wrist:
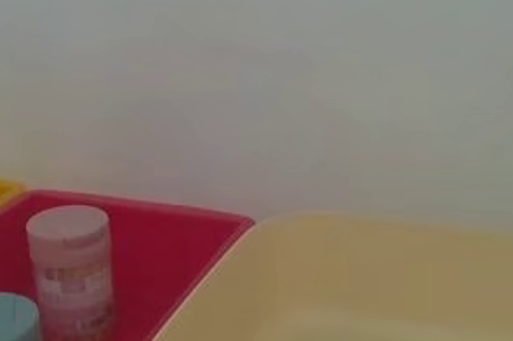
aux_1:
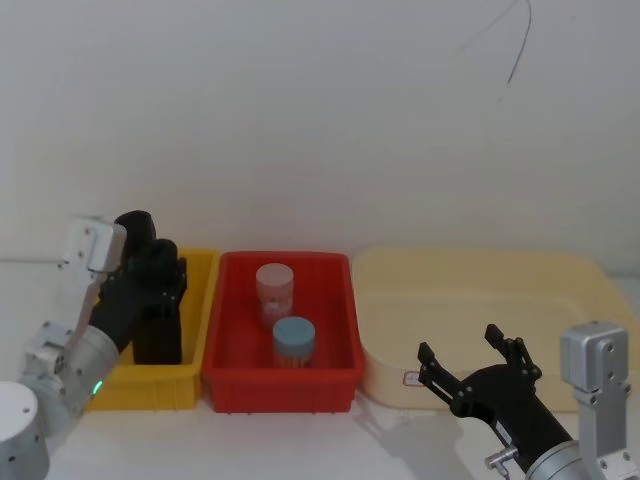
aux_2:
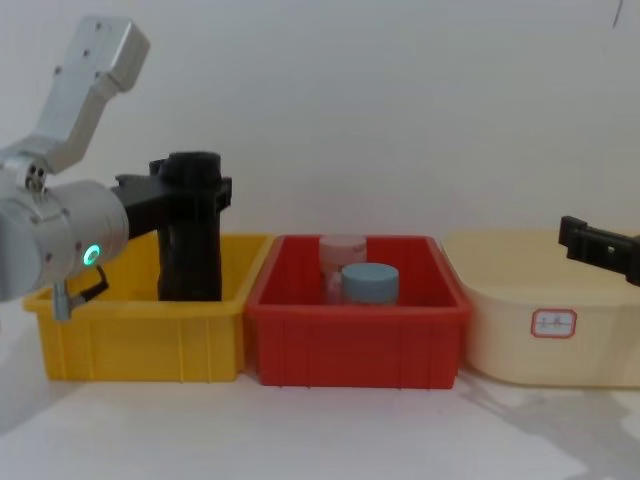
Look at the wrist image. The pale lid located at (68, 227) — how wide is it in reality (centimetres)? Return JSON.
{"result_cm": 4.7}

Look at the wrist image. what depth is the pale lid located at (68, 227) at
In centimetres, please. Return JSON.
{"result_cm": 40.9}

